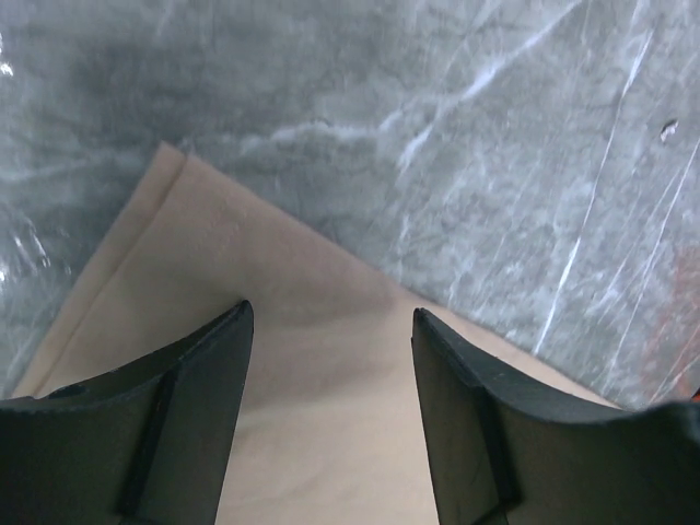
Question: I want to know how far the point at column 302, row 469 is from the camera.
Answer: Approx. 202mm

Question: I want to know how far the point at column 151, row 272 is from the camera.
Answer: Approx. 137mm

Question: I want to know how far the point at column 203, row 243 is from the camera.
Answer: Approx. 141mm

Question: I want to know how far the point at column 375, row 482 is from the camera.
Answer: Approx. 234mm

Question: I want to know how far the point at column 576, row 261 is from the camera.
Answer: Approx. 257mm

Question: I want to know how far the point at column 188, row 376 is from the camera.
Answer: Approx. 92mm

